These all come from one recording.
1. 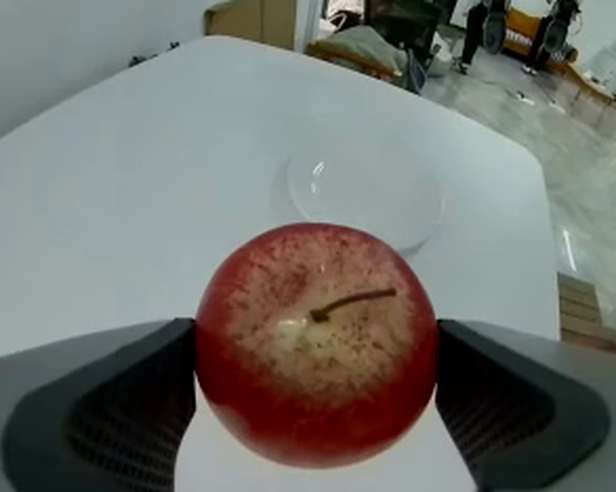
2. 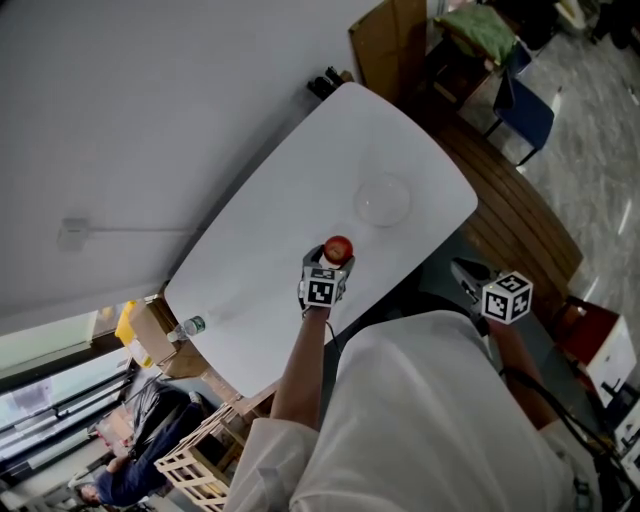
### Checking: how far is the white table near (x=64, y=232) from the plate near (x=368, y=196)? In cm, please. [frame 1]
27.2

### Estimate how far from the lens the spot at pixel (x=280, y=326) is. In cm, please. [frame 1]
7.1

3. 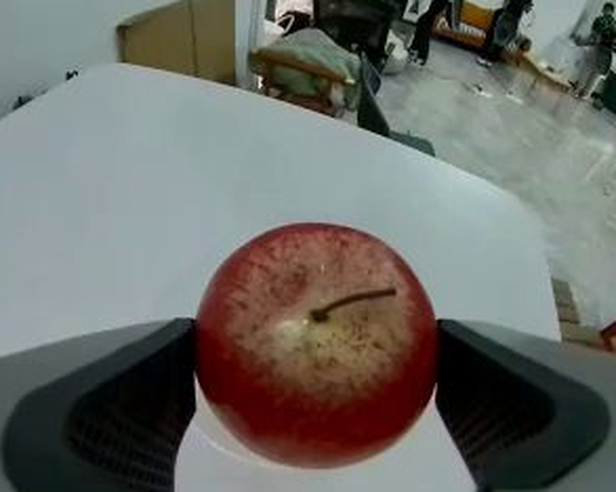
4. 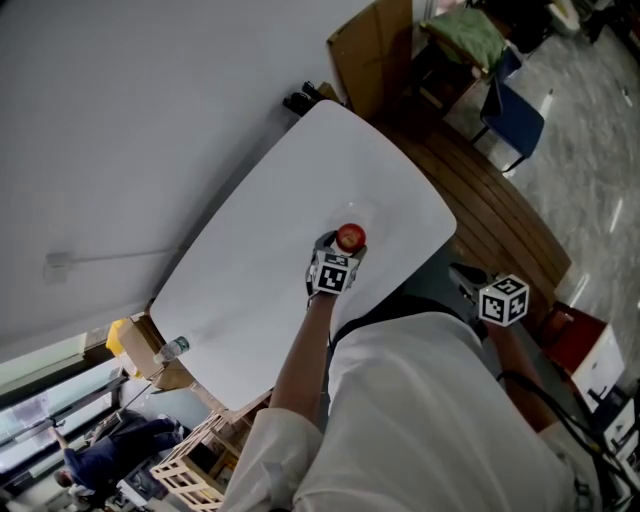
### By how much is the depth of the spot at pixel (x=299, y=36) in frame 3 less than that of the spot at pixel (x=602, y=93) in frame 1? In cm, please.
184.5

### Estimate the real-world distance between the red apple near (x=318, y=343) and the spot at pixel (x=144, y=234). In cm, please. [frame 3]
19.8

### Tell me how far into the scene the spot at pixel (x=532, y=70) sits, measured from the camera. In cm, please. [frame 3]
334.5

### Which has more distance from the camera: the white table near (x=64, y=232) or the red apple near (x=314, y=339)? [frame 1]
white table

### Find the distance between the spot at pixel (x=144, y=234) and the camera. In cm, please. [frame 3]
22.3

